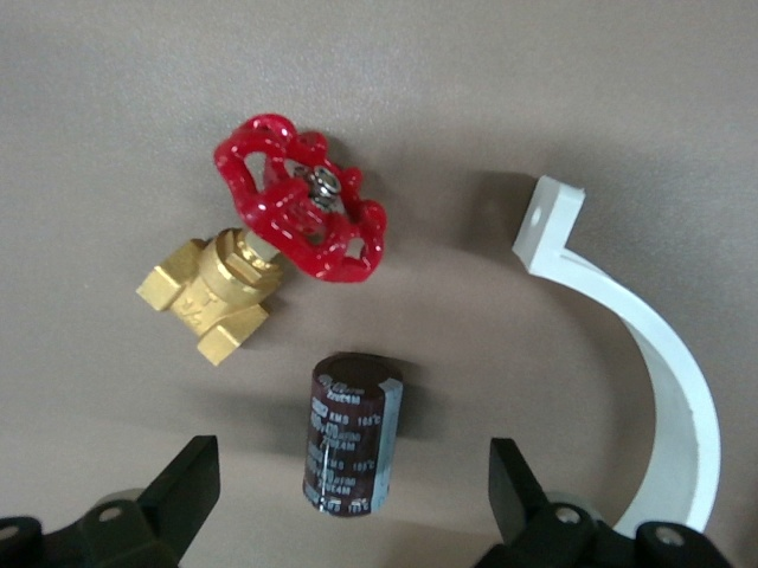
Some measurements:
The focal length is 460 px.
Prompt: Of the two ends of the x-interval covering the white curved bracket near column 680, row 484 and the capacitor near column 357, row 387, which, left or right, is set by the white curved bracket near column 680, row 484?
Response: right

Prompt: To grab the white curved bracket near column 680, row 484 from the side while staying clear of the capacitor near column 357, row 387, approach from its right or left side, camera's view?
Response: right

